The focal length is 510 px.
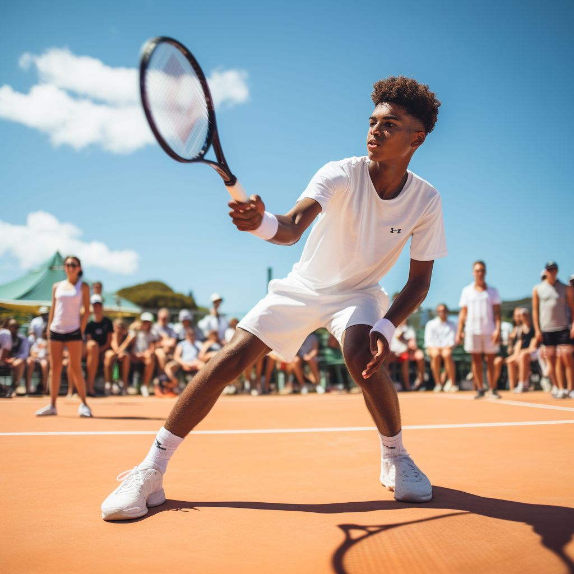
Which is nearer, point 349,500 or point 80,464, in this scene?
point 349,500

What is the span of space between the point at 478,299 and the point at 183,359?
5415 millimetres

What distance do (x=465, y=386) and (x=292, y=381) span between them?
11.6 ft

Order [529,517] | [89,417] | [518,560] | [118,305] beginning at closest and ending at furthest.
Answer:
[518,560], [529,517], [89,417], [118,305]

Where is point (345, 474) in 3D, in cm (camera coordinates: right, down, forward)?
(34, 110, 301)

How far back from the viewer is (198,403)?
2434 millimetres

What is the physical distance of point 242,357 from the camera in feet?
8.11

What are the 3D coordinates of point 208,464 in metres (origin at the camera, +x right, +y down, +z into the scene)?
(-0.50, 1.13, 3.25)

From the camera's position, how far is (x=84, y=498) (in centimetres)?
251

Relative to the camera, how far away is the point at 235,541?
1.96 m

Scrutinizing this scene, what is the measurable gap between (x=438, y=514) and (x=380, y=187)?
5.25 feet

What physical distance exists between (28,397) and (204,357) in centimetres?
312

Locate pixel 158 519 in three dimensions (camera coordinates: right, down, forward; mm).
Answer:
(-556, 1006, 2209)

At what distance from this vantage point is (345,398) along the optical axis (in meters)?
8.56

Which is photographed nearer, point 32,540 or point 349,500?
point 32,540

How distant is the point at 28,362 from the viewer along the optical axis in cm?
927

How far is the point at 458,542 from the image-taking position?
6.35 ft

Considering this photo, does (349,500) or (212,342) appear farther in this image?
(212,342)

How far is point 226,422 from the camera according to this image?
5289 mm

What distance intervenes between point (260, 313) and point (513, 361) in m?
8.44

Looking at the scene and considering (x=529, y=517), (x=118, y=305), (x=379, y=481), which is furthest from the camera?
(x=118, y=305)

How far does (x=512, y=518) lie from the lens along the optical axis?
7.18 feet

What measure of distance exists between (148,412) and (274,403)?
1.90 meters
